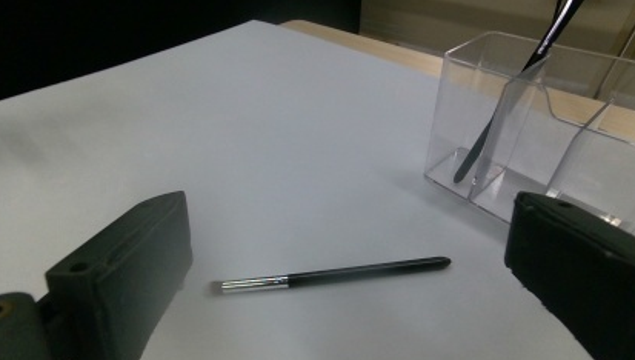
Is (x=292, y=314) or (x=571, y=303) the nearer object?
(x=571, y=303)

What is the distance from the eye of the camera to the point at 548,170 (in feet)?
0.625

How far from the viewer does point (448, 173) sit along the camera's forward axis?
25.2 centimetres

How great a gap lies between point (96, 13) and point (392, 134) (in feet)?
2.609

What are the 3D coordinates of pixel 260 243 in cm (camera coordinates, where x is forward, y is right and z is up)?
(23.4, -4.0, -4.5)

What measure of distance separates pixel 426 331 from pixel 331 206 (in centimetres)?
10.9

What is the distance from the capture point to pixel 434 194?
0.845 feet

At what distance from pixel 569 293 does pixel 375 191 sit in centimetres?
19.4

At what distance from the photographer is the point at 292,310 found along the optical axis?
0.196 m

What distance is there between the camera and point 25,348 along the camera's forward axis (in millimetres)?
48

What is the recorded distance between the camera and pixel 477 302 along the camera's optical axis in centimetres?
19.2

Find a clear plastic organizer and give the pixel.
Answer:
(529,128)

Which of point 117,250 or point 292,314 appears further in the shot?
point 292,314

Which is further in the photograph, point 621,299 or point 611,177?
point 611,177

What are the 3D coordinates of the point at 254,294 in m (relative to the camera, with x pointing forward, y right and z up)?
(0.205, -0.039, -0.071)

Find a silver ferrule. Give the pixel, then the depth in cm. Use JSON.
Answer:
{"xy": [257, 285], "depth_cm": 20.6}

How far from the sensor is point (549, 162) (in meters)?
0.188

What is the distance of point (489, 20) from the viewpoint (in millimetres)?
1299

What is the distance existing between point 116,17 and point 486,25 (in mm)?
1285
